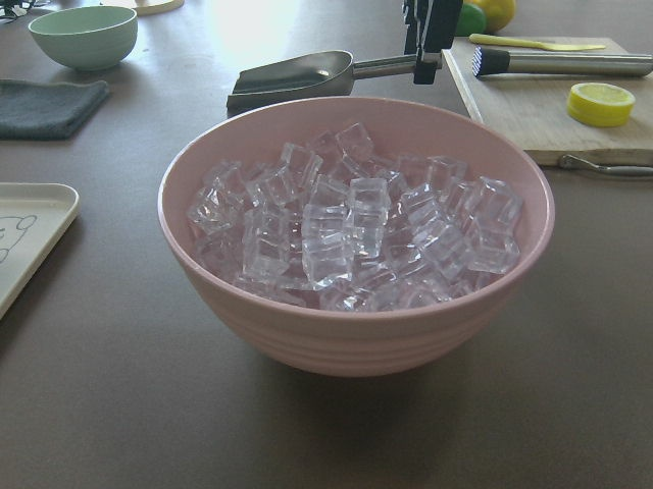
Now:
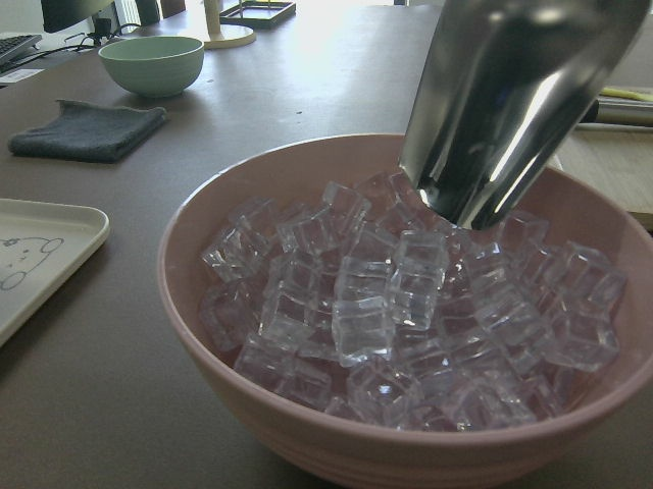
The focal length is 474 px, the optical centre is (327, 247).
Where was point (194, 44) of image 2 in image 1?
[126, 14]
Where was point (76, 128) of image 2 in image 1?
[19, 108]
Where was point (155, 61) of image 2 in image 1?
[90, 34]
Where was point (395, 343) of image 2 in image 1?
[353, 269]
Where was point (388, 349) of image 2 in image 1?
[348, 274]
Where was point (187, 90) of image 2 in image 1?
[123, 61]
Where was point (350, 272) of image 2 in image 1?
[312, 216]
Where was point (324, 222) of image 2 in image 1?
[285, 178]
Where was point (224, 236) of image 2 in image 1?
[205, 196]
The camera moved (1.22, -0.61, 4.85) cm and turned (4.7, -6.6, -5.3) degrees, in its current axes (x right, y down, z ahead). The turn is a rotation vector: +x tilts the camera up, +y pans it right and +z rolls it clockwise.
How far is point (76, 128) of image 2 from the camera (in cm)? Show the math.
Same point in image 1: (19, 108)
Lens distortion: small
With the camera's turn undone = (19, 108) rotated by (-4.7, 6.6, 5.3) degrees = (108, 134)
Shift in x = 108 − 76 = 32 px
Pixels from centre = 108 − 327 = -219 px
Depth = (focal length × move right − pixels from centre × move ahead) / shift = (474 × 1.22 − (-219) × 4.85) / 32 = (578.28 − (-1062.15)) / 32 = 1640.43 / 32 = 51.3 cm
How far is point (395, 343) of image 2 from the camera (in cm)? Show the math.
Same point in image 1: (353, 269)
Lens distortion: small
With the camera's turn undone = (353, 269) rotated by (-4.7, 6.6, 5.3) degrees = (405, 314)
Shift in y = 314 − 343 = -29 px
Pixels from centre = 314 − 247 = 67 px
Depth = (focal length × move down − pixels from centre × move ahead) / shift = (474 × (-0.61) − 67 × 4.85) / (-29) = (-289.14 − 324.95) / (-29) = -614.09 / (-29) = 21.2 cm
